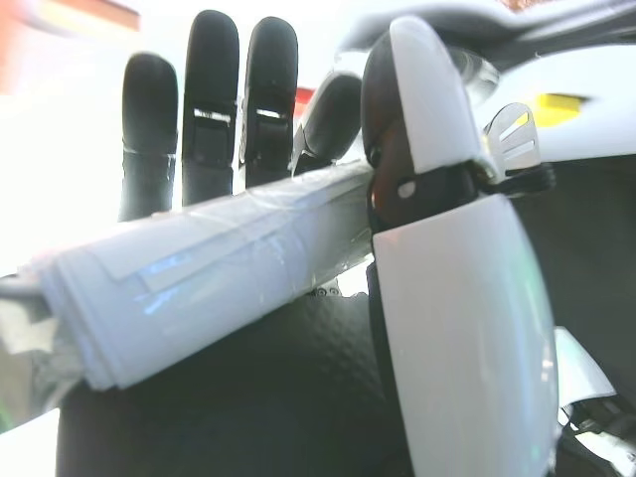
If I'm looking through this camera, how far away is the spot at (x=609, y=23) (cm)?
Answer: From the viewpoint of this photo, the spot at (x=609, y=23) is 17.6 centimetres away.
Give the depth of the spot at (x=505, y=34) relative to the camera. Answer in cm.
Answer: The distance from the camera to the spot at (x=505, y=34) is 21.0 centimetres.
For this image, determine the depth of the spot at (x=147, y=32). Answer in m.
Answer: The spot at (x=147, y=32) sits 0.233 metres from the camera.
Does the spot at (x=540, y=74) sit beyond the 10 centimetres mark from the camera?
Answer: Yep.
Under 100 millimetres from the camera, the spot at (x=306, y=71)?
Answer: Nope.
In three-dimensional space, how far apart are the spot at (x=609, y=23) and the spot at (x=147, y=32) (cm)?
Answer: The distance from the spot at (x=609, y=23) to the spot at (x=147, y=32) is 31.5 centimetres.
